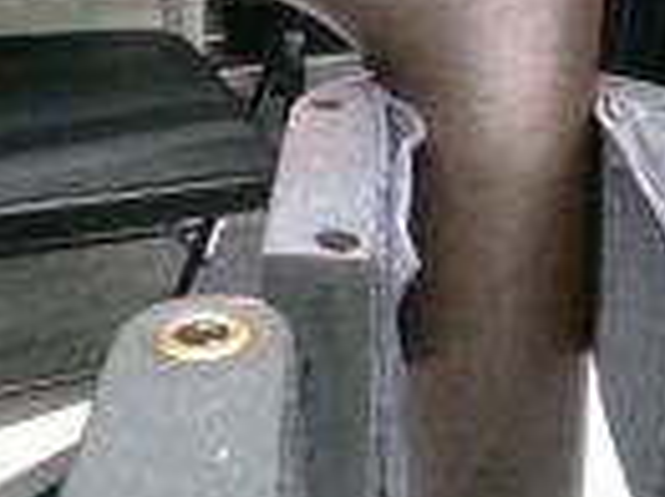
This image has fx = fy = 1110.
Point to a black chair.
(27, 119)

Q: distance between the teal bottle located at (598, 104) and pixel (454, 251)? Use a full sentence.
I can't find the teal bottle in this picture.

